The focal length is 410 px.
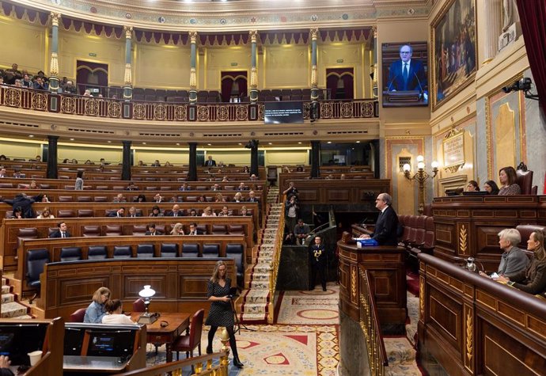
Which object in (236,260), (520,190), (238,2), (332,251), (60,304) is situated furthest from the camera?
(238,2)

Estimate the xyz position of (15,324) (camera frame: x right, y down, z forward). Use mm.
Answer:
(-1781, 947, 2846)

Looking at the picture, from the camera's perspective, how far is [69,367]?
373 centimetres

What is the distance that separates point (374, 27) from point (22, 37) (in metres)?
14.4

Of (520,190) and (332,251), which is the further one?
(332,251)

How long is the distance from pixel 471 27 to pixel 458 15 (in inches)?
53.1

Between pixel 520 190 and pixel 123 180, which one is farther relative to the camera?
pixel 123 180

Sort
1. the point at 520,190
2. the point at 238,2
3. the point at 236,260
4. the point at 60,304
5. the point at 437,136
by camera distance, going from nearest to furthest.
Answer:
the point at 520,190 → the point at 60,304 → the point at 236,260 → the point at 437,136 → the point at 238,2

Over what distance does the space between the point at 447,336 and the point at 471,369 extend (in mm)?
521

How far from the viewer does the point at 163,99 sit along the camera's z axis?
18047 millimetres

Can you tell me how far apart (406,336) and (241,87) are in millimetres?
16946

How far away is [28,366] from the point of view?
2699mm

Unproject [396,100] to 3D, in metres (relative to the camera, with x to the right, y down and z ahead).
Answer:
(4.45, -3.15, 14.77)

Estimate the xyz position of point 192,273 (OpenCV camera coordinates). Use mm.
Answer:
(-1497, 1592, 7668)

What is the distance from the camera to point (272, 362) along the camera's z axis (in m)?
5.73

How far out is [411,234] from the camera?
9.22m

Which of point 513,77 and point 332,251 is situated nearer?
point 513,77

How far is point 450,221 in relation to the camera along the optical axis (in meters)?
5.21

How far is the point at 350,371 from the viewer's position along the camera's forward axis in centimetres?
481

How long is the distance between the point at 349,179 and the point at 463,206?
956cm

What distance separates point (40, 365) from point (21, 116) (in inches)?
549

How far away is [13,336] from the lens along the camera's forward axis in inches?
111

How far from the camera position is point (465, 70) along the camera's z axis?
35.4ft
